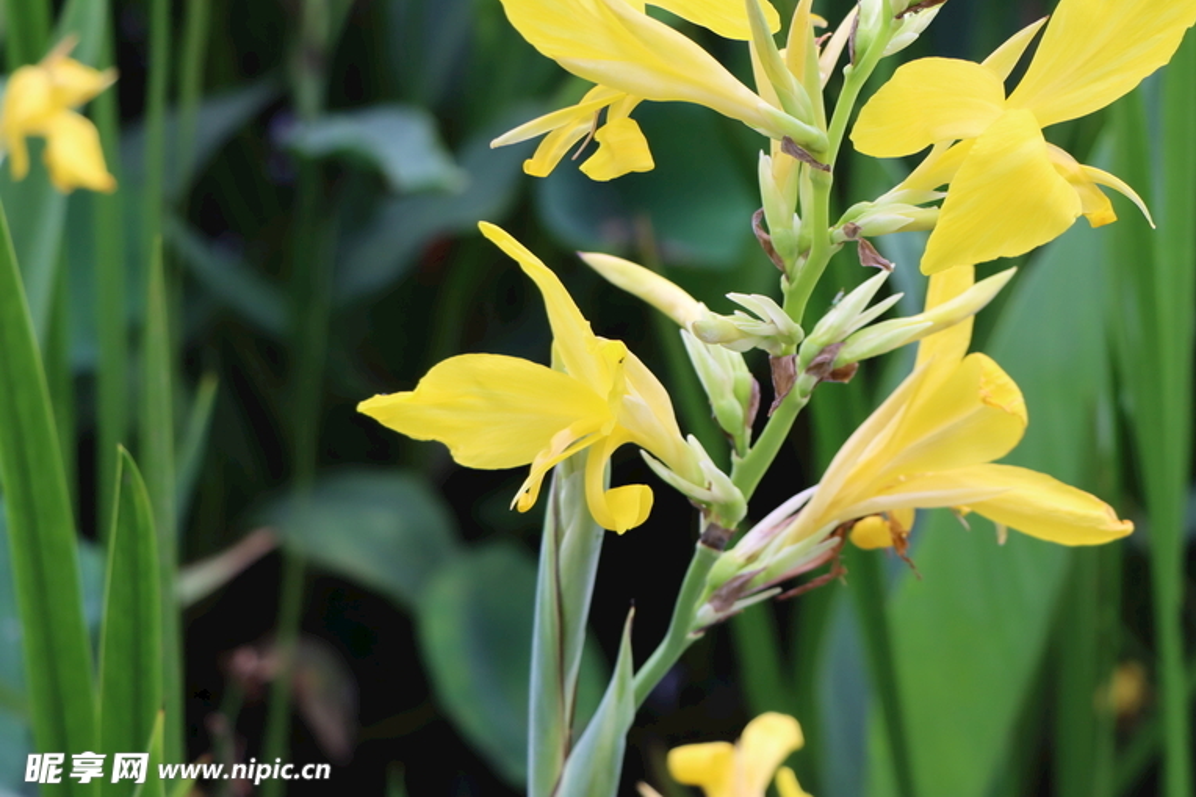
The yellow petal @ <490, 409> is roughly 28 millimeters across.
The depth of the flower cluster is 423 millimeters.
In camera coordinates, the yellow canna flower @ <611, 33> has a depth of 433 millimeters.
